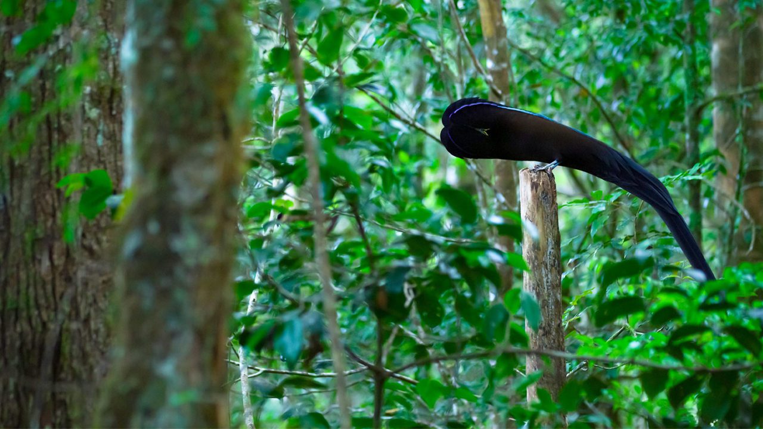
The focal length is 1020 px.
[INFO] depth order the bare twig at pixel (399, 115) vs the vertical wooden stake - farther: the bare twig
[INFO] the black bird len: 0.99 m
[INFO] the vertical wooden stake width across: 0.11 m
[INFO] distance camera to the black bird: 3.24 m
